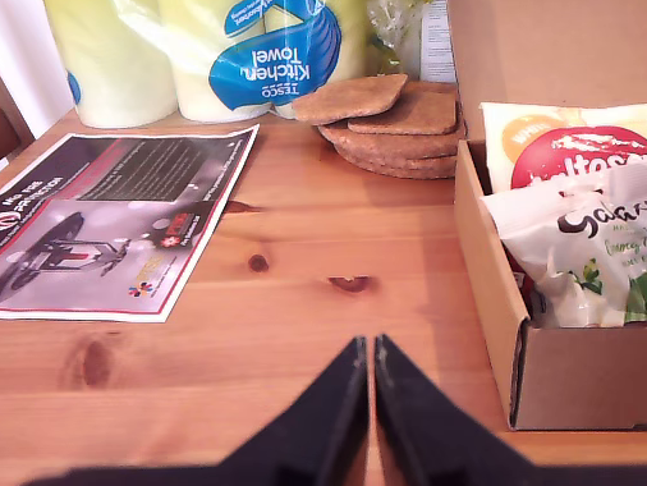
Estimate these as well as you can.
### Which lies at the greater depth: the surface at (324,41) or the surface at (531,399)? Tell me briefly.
The surface at (324,41), by depth.

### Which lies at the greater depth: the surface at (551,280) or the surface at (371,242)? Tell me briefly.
The surface at (371,242), by depth.

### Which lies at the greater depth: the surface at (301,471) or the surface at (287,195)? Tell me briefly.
The surface at (287,195), by depth.

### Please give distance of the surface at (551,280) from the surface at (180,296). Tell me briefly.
22.1 centimetres

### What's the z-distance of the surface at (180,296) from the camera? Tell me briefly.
Somewhere near 36.9 centimetres.

